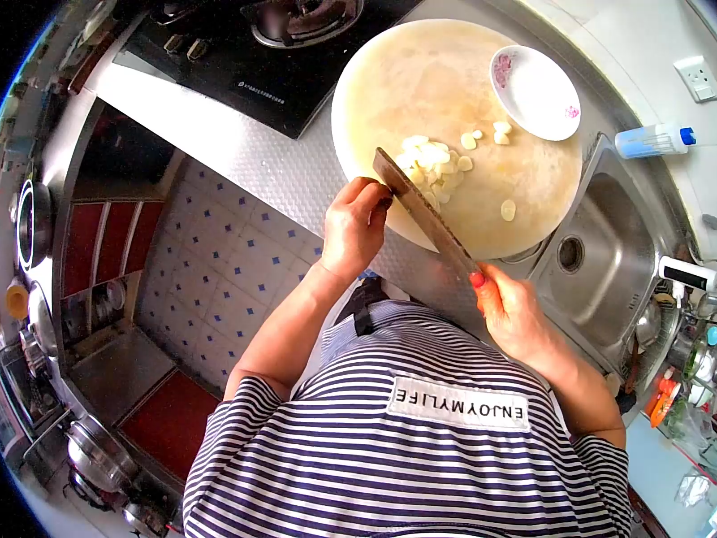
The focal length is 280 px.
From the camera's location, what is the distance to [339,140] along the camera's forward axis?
356mm

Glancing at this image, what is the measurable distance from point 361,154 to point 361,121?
0.168 feet

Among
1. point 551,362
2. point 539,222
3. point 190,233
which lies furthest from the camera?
point 190,233

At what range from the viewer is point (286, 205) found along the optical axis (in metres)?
0.408

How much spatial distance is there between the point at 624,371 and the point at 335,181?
0.851m

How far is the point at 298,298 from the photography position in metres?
0.322

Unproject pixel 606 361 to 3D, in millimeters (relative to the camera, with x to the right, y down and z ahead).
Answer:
(594, 220, 434)

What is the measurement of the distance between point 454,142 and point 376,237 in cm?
18.7

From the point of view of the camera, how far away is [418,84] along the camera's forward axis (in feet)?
1.106

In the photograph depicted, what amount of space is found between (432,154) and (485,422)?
323mm

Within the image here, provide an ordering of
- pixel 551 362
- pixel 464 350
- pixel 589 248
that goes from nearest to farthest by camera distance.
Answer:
pixel 551 362, pixel 464 350, pixel 589 248

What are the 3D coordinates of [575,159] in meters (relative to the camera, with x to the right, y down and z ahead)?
(0.371, -0.200, 0.342)

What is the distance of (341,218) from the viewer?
298 mm

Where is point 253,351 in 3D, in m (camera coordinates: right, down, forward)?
(-0.129, 0.099, 0.308)

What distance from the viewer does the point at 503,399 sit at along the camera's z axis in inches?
8.07

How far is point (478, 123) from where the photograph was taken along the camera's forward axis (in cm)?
34.3

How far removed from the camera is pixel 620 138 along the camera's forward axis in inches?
13.52

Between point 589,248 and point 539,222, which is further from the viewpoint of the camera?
point 589,248

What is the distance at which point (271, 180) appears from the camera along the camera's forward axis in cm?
40.3

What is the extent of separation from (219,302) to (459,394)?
144.8cm

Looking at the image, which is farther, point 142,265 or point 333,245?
point 142,265

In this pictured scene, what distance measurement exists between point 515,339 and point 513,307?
3.2 cm

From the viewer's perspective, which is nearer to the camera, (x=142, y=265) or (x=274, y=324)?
(x=274, y=324)
